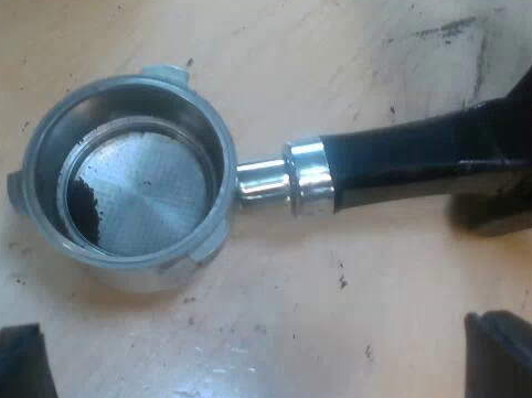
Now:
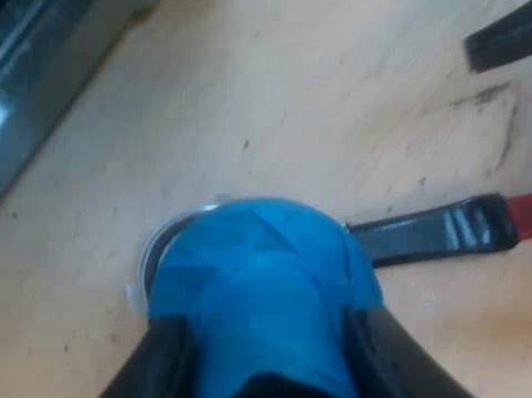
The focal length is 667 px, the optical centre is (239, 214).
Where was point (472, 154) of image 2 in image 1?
[445, 85]
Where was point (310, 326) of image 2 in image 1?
moved
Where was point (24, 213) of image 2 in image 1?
out of view
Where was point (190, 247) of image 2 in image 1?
moved
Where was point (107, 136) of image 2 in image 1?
[19, 41]
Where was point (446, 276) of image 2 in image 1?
[430, 210]
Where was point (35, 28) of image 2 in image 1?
out of view
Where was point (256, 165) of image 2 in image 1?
[203, 83]
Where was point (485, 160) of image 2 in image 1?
[458, 91]
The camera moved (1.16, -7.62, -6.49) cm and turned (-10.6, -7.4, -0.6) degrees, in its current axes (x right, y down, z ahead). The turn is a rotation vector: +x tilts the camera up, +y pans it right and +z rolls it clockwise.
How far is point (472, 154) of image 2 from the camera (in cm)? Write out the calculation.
Same point in image 1: (445, 85)
Lens distortion: small
Corrected for the turn = (445, 85) rotated by (10.6, 7.4, 0.6) degrees = (561, -57)
Shift in y = -57 - 154 = -211 px
Pixels from centre = -57 - 214 = -271 px
Depth = (focal length * move down - pixels from centre * move ahead) / shift = (667 * (-7.62) - (-271) * (-6.49)) / (-211) = (-5082.54 - 1758.79) / (-211) = -6841.33 / (-211) = 32.4 cm
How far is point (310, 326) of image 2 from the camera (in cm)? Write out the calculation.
Same point in image 1: it moved, so can't triangulate
Depth by eye: about 10.8 cm
